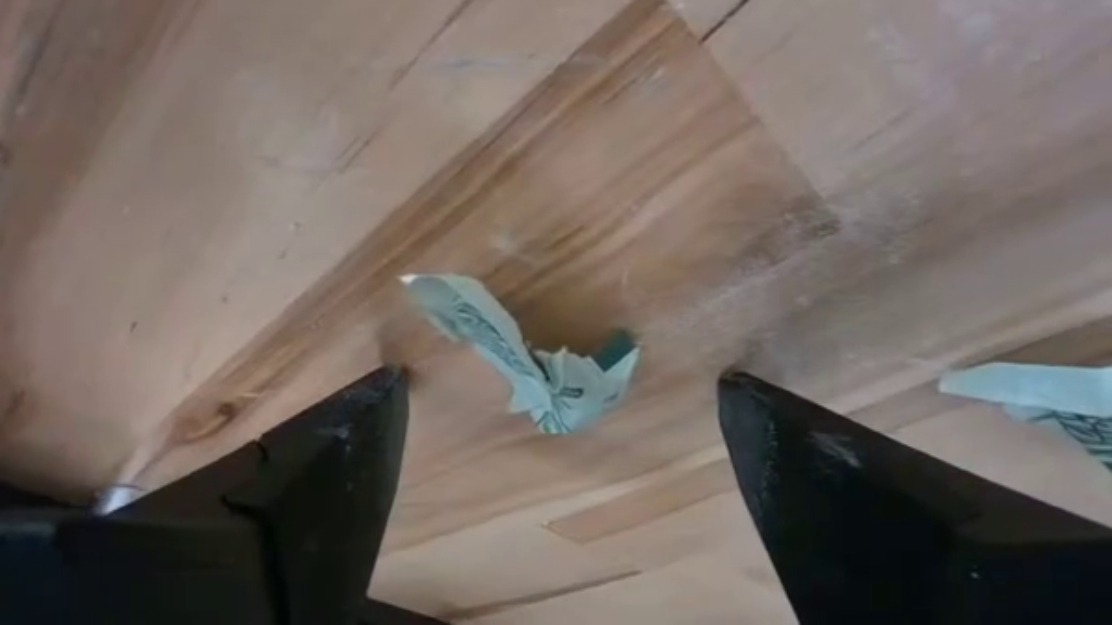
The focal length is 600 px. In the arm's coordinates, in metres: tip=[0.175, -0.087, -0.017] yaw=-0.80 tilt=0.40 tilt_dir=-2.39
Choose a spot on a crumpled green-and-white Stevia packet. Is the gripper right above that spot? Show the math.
Crumpled green-and-white Stevia packet: at (527, 354)
Going straight down, the gripper lands at: (576, 400)
Error right in the image ≈ -0.009 m
Error up in the image ≈ 0.015 m
Image right, in the arm's axes = (cos(yaw), sin(yaw)) = (cos(-0.80), sin(-0.80)) = (0.697, -0.717)
Image up, in the arm's axes = (-sin(yaw), cos(yaw)) = (0.717, 0.697)
Move = error right * image right + error up * image up = -0.009 * (0.697, -0.717) + 0.015 * (0.717, 0.697) = (0.004, 0.017) m
Goal = tip + move = (0.175, -0.087) + (0.004, 0.017) = (0.179, -0.070) m
Distance to move = sqrt(0.004^2 + 0.017^2) = 0.017 m
Lined up (within 0.02 m)? 0.017 < 0.02, so yes
